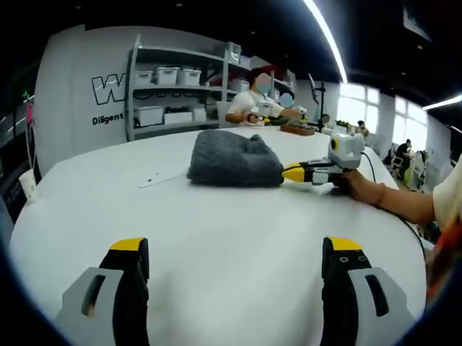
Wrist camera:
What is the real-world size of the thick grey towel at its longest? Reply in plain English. The true length of the thick grey towel, not its pixel size, is 18.4cm.
